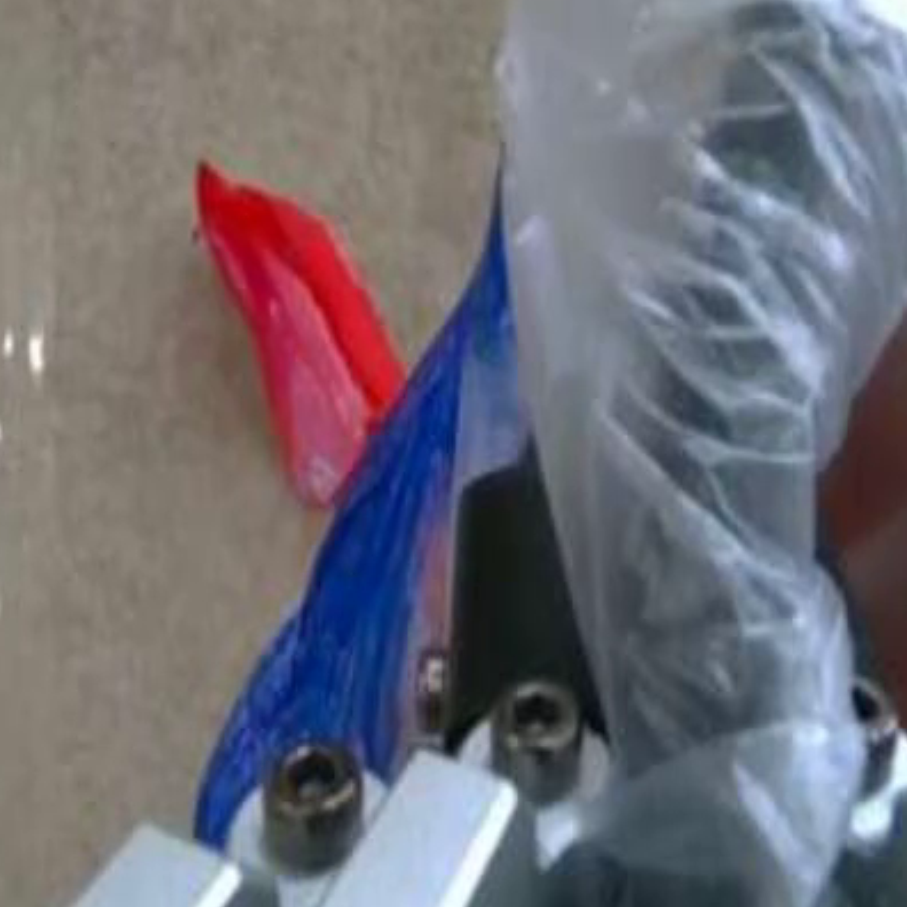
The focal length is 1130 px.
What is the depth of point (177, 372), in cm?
49.4
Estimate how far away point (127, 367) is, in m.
0.49
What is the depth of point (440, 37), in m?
0.64
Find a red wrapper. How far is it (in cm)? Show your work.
Location: (298, 328)
Edges: (251, 340), (369, 296)
Size in the image = sqrt((369 - 251)**2 + (340 - 296)**2) = 126 px
Actual size ~ 5.4 cm
Depth = focal length * actual size / size in the image = 1130 * 5.4 / 126 = 48.4 cm
